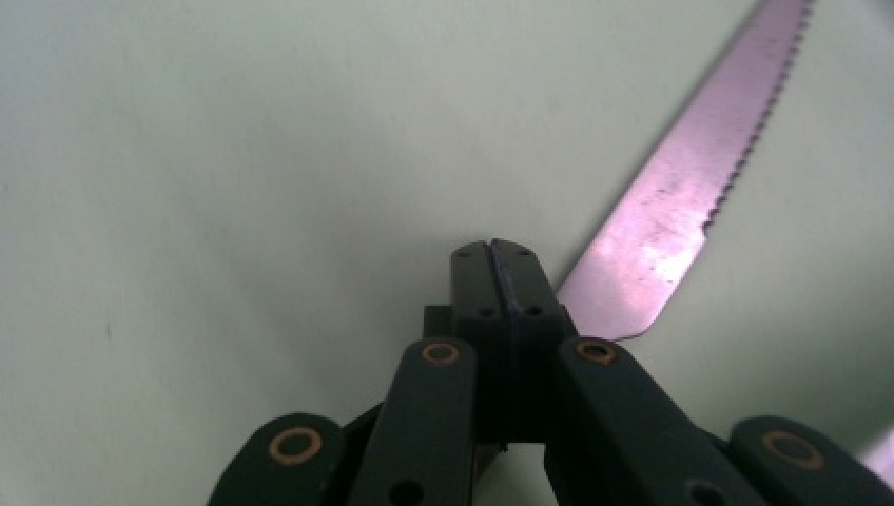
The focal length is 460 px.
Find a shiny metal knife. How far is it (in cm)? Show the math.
Location: (631, 268)
Endpoints: (659, 144), (727, 188)
Apparent size = √((727 − 659)² + (188 − 144)²) = 81 px
Real size ≈ 1.8 cm
Distance = focal length × real size ÷ apparent size = 460 × 1.8 ÷ 81 = 10.2 cm
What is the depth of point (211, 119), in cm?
11.9
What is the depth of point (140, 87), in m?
0.121
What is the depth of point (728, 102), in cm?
10.3
